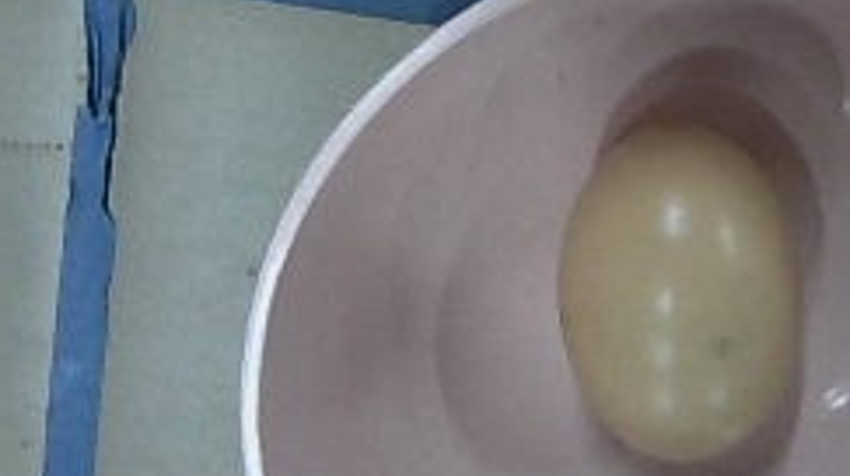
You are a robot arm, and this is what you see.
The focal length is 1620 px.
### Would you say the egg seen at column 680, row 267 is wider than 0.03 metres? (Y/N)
Y

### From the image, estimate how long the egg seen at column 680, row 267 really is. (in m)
around 0.058 metres

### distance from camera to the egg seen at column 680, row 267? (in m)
around 0.269 metres

